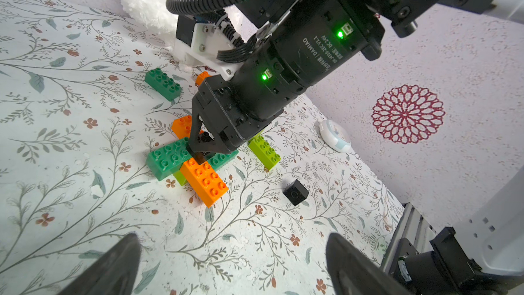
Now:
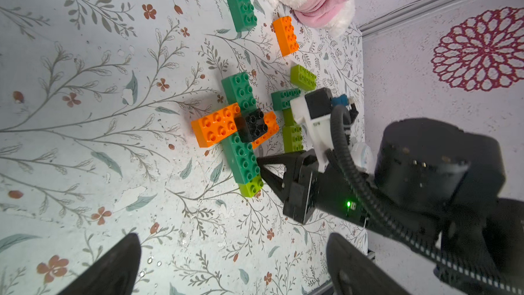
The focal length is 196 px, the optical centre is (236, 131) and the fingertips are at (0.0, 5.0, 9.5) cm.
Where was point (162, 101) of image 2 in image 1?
[129, 179]
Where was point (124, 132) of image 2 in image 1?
[104, 222]
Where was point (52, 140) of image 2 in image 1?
[36, 264]
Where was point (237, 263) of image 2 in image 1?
[279, 288]
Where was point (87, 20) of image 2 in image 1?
[40, 153]
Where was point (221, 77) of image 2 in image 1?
[173, 136]
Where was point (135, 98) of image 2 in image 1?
[104, 190]
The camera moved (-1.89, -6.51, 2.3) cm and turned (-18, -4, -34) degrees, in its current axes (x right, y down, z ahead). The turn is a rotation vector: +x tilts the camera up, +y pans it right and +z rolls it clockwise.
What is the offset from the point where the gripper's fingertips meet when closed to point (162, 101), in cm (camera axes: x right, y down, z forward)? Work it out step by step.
In image 1: (129, 179)
Lens distortion: small, but non-square pixels can throw off triangulation
Depth by eye ≈ 23.0 cm
Right of the camera = (x - centre x) * depth / focal length = (162 - 236) * 23.0 / 196 = -8.7 cm
Down from the camera = (y - centre y) * depth / focal length = (101 - 131) * 23.0 / 196 = -3.5 cm
From the fingertips = (right, down, depth) - fingertips = (-8.7, -3.5, 23.0) - (0.0, 5.0, 9.5) = (-8.7, -8.5, 13.5) cm
Would closing now pinch that exact spot? no
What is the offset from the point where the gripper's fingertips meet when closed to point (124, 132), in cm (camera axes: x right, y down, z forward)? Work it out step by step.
In image 1: (104, 222)
Lens distortion: small, but non-square pixels can throw off triangulation
Depth by eye ≈ 20.2 cm
Right of the camera = (x - centre x) * depth / focal length = (124 - 236) * 20.2 / 196 = -11.5 cm
Down from the camera = (y - centre y) * depth / focal length = (132 - 131) * 20.2 / 196 = 0.1 cm
From the fingertips = (right, down, depth) - fingertips = (-11.5, 0.1, 20.2) - (0.0, 5.0, 9.5) = (-11.5, -4.9, 10.7) cm
Would closing now pinch that exact spot? no
